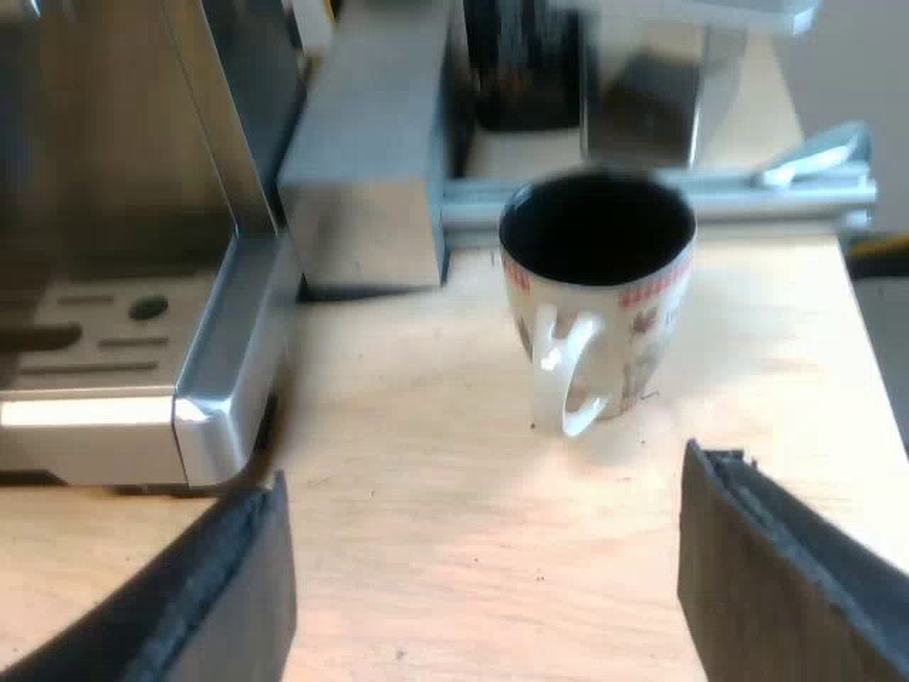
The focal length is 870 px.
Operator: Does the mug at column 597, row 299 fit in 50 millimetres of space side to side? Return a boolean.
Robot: false
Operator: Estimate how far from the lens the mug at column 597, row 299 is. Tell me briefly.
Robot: The distance from the camera to the mug at column 597, row 299 is 33.8 centimetres.
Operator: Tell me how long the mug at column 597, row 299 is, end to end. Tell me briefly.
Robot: Lengthwise, the mug at column 597, row 299 comes in at around 11.2 centimetres.
